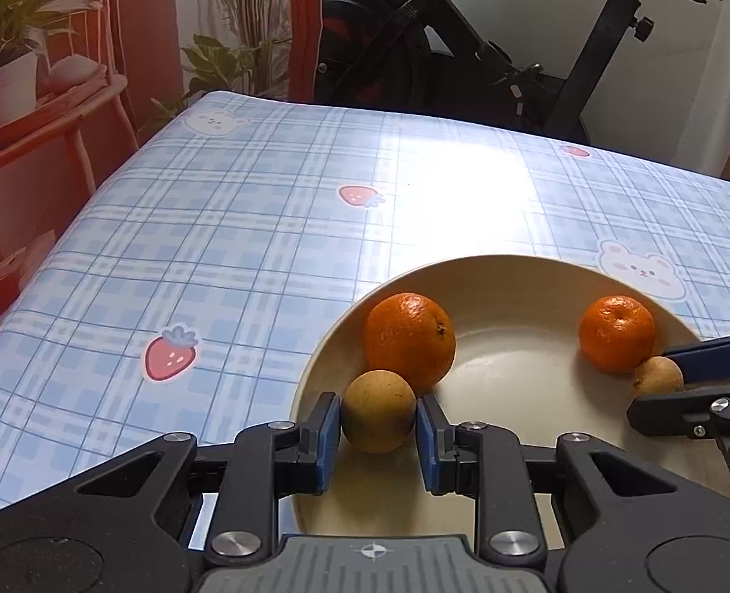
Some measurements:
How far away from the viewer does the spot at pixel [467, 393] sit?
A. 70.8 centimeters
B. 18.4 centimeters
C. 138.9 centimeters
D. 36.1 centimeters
B. 18.4 centimeters
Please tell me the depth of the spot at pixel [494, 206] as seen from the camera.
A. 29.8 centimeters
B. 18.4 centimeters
A. 29.8 centimeters
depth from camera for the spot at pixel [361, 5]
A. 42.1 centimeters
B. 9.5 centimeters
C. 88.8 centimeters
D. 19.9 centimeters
C. 88.8 centimeters
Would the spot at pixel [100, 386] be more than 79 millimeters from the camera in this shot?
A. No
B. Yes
B. Yes
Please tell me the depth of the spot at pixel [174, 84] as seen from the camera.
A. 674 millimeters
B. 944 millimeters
A. 674 millimeters
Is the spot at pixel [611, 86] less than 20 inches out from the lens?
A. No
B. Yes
A. No
